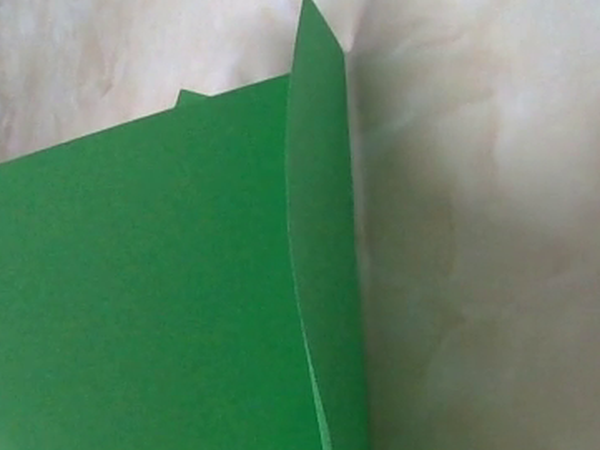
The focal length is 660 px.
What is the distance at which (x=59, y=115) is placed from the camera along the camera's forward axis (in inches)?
10.51

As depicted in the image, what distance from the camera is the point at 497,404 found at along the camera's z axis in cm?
9.5

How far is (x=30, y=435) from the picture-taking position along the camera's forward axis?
108 mm

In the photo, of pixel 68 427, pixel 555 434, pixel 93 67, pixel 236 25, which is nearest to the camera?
pixel 555 434

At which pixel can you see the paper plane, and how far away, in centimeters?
(130,377), 10.7 centimeters

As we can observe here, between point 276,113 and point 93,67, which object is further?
point 93,67

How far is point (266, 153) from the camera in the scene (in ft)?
0.347

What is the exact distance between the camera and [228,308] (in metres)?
0.106

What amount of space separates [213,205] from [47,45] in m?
0.209

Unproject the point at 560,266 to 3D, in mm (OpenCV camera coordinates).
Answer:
(36, 6, 88)

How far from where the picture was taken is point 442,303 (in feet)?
0.344

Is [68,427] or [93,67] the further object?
[93,67]

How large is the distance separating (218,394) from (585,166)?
0.215 feet

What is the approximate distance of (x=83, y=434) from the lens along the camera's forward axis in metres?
0.108

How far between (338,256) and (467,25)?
0.042m

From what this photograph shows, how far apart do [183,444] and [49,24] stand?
0.224 m

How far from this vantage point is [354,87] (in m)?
0.124

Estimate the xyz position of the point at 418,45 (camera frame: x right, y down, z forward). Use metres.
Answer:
(0.020, -0.030, 0.111)
